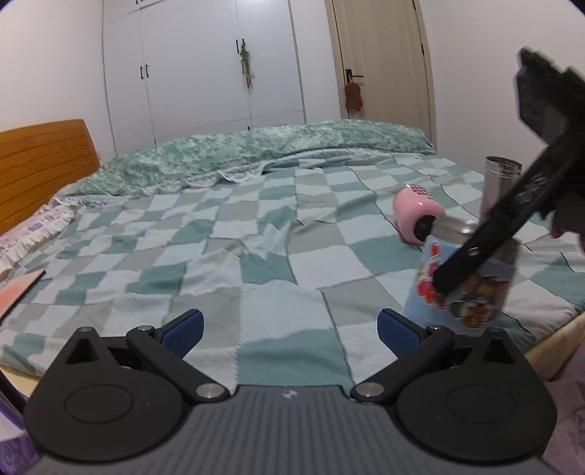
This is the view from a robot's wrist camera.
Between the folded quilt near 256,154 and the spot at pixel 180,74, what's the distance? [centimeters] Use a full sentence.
Going straight from the folded quilt near 256,154 to the spot at pixel 180,74 covers 149.3 cm.
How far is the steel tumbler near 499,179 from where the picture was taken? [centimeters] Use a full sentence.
The photo places the steel tumbler near 499,179 at a depth of 29.5 cm.
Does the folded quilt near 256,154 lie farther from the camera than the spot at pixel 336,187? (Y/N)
Y
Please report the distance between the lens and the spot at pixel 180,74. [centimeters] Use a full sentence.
Seen from the camera, the spot at pixel 180,74 lies at a depth of 179.0 cm.
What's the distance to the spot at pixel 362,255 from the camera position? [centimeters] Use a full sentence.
Relative to the camera, the spot at pixel 362,255 sits at a depth of 39.8 cm.
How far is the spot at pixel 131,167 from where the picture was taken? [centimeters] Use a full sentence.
From the viewpoint of this photo, the spot at pixel 131,167 is 106.4 cm away.
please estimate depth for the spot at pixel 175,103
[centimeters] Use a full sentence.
The camera sees the spot at pixel 175,103 at a depth of 189.3 cm.
